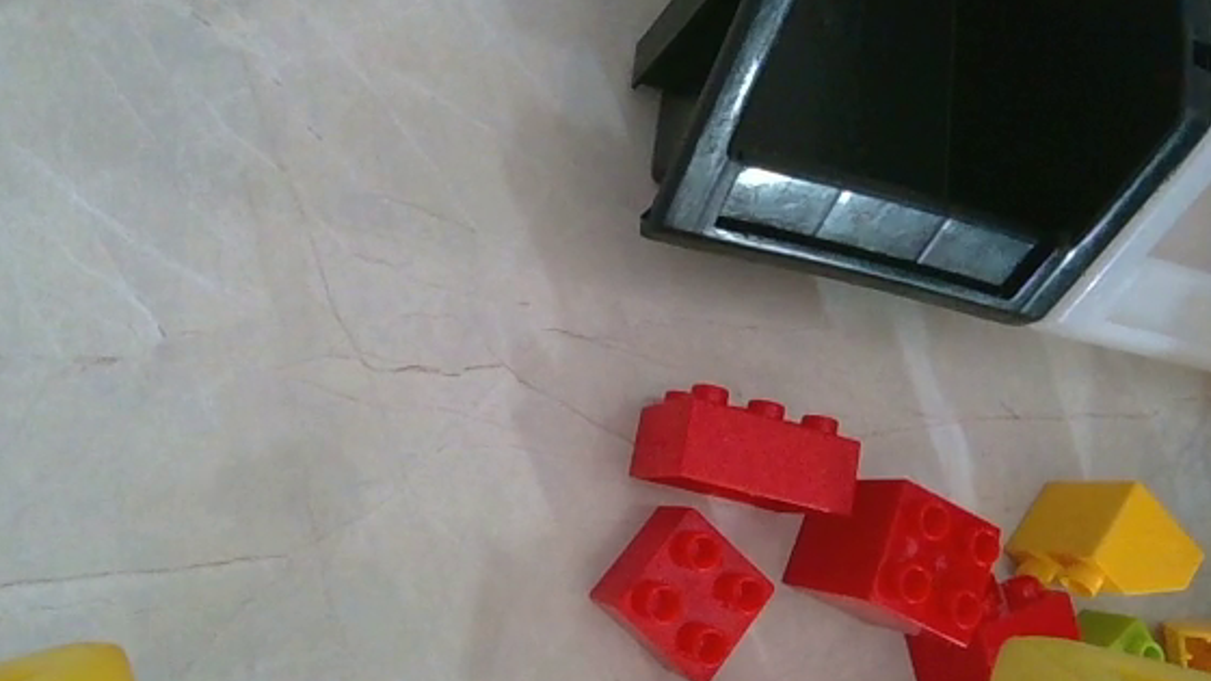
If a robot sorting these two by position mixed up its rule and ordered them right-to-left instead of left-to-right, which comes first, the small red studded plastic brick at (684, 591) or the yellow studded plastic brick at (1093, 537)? the yellow studded plastic brick
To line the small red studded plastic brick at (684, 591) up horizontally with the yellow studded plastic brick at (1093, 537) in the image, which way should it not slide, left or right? left
